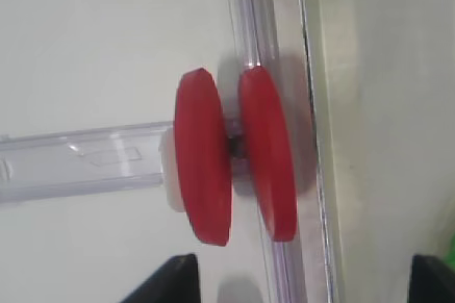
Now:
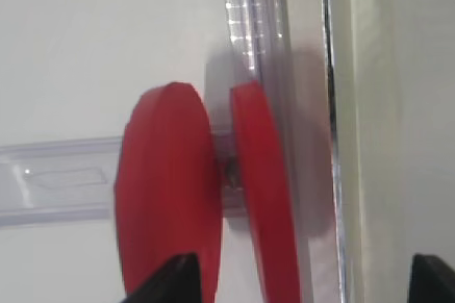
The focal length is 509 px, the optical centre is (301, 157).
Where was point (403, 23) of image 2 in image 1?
[358, 34]
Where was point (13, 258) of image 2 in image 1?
[66, 224]
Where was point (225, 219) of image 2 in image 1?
[233, 184]
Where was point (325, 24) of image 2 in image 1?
[304, 37]
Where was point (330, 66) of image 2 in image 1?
[308, 66]
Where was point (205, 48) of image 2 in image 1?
[218, 56]
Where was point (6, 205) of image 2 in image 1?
[64, 180]
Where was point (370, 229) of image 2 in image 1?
[342, 190]
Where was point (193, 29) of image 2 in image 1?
[209, 42]
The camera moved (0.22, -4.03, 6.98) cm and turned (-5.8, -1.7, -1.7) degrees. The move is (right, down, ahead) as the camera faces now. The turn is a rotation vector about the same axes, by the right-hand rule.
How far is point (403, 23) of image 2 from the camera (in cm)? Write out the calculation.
In image 1: (358, 34)
Lens distortion: small
Without the rotation = (358, 34) rotated by (5.8, 1.7, 1.7) degrees = (380, -21)
Shift in y = -21 - 23 = -44 px
Pixels from centre = -21 - 157 = -178 px
Depth = (focal length · move down - pixels from centre · move ahead) / shift = (509 · (-4.03) - (-178) · 6.98) / (-44) = (-2051.27 - (-1242.44)) / (-44) = -808.83 / (-44) = 18.4 cm
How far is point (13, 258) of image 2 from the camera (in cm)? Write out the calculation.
In image 1: (66, 224)
Lens distortion: small
Without the rotation = (66, 224) rotated by (5.8, 1.7, 1.7) degrees = (85, 165)
Shift in y = 165 - 258 = -93 px
Pixels from centre = 165 - 157 = 8 px
Depth = (focal length · move down - pixels from centre · move ahead) / shift = (509 · (-4.03) - 8 · 6.98) / (-93) = (-2051.27 - 55.84) / (-93) = -2107.11 / (-93) = 22.7 cm
